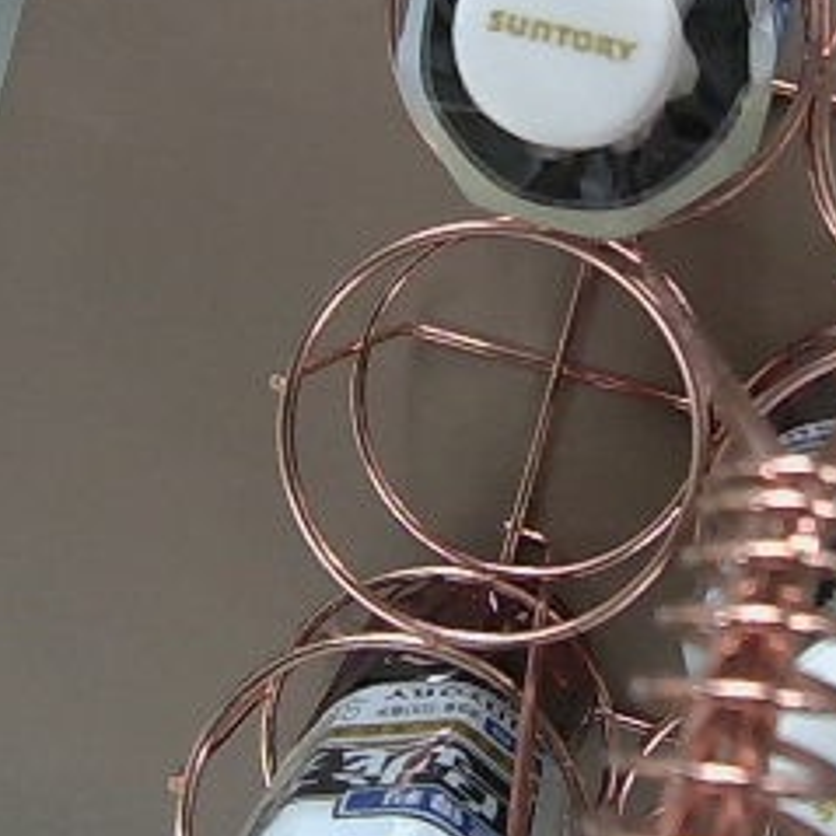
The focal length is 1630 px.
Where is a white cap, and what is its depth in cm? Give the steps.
Position in the image: (575, 54)
Endpoints: (456, 63), (680, 10)
Span in pixels = √((680 - 456)² + (63 - 10)²) = 230 px
True span ≈ 3.2 cm
Depth = focal length · true span / span in pixels = 1630 · 3.2 / 230 = 22.7 cm
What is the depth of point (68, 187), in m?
0.452
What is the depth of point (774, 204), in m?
0.435
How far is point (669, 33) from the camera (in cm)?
22.5
